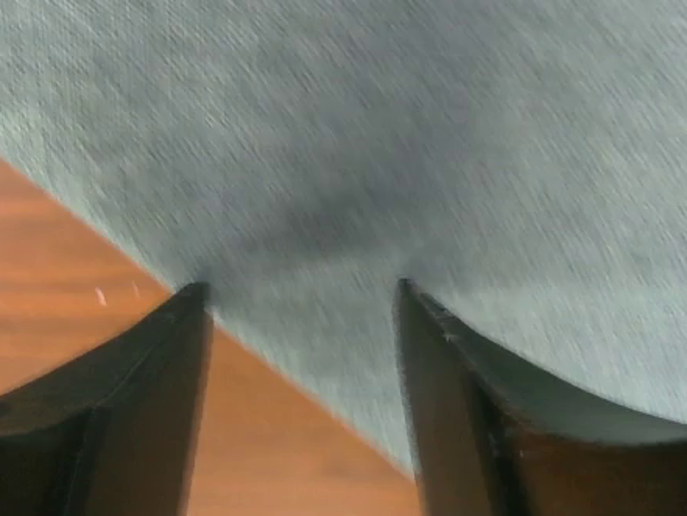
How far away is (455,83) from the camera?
0.392 ft

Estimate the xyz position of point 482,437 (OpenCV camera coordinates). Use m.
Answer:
(0.017, 0.022, 0.078)

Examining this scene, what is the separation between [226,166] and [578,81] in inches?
2.92

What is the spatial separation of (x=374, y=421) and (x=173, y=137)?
11.2 centimetres

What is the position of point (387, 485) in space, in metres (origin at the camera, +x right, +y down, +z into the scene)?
(0.016, 0.083, 0.230)

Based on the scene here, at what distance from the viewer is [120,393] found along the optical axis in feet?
0.268

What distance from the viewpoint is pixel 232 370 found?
0.192 metres

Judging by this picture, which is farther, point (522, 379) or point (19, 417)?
point (522, 379)

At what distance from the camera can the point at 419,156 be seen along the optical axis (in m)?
0.131

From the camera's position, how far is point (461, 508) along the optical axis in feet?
0.291

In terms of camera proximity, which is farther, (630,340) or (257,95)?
(630,340)

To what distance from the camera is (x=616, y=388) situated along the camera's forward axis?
7.01 inches

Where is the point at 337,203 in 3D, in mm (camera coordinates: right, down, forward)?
(-2, -13, 140)

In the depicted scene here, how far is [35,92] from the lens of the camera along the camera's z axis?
122 mm

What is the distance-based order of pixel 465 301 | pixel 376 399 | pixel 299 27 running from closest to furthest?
pixel 299 27 < pixel 465 301 < pixel 376 399

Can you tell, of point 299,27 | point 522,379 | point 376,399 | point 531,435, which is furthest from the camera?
point 376,399

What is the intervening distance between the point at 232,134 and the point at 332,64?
0.027 meters

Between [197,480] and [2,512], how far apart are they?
0.660 feet

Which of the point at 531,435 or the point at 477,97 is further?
the point at 477,97

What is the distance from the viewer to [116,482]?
0.076 metres

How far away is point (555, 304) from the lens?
0.517 feet

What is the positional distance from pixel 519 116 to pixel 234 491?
188 millimetres

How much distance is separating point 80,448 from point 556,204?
109 mm
